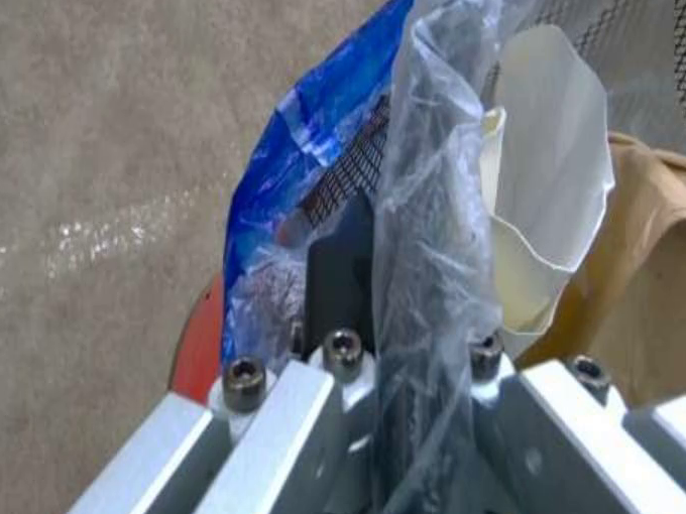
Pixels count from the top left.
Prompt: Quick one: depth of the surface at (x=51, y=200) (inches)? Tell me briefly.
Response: Somewhere near 19.4 in.

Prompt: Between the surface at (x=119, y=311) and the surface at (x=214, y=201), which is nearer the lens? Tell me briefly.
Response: The surface at (x=119, y=311), I think.

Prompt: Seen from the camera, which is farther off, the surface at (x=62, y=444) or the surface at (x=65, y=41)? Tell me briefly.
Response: The surface at (x=65, y=41) is deeper.

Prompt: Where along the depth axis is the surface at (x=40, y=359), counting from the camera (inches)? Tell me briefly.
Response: I'd estimate 17.1 in.

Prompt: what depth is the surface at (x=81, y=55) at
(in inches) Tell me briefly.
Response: The surface at (x=81, y=55) sits about 22.4 in away.

